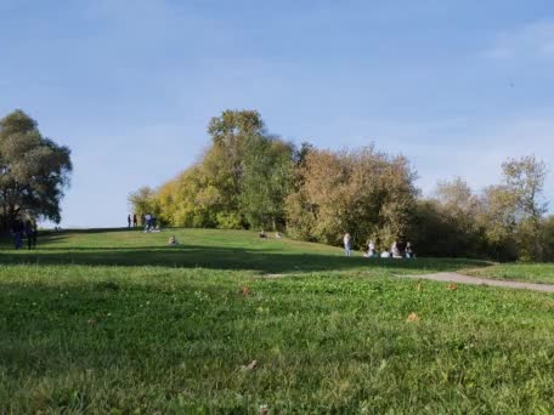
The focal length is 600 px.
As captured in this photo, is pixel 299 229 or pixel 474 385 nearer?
pixel 474 385

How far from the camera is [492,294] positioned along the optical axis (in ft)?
42.0

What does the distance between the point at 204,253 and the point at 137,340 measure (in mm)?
24864

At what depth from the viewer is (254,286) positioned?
1232 centimetres

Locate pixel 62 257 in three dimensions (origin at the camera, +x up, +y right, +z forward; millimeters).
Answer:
(-2018, -8580, 23971)

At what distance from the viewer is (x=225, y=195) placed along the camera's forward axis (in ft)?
242

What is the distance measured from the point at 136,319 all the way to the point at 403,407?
14.0 ft

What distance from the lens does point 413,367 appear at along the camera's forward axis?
15.2 ft

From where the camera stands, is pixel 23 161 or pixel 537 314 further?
pixel 23 161

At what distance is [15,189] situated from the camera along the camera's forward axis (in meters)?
64.2

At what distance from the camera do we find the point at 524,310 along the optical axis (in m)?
9.77

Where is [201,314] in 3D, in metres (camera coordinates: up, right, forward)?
(-1.38, -0.97, 7.72)

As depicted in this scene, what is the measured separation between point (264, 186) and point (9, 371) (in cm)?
6037

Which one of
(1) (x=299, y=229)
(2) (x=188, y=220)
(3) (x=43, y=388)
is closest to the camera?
(3) (x=43, y=388)

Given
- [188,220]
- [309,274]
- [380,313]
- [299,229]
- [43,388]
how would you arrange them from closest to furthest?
[43,388]
[380,313]
[309,274]
[299,229]
[188,220]

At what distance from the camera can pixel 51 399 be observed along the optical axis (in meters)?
3.47

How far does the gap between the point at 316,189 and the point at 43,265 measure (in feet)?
131

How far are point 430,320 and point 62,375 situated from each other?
4.84 m

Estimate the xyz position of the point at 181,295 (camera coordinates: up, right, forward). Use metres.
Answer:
(-1.49, -1.62, 10.21)

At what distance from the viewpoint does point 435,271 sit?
80.7 ft

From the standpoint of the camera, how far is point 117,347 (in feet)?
17.1

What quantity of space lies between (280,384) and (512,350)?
98.8 inches

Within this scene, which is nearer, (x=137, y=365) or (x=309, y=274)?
(x=137, y=365)
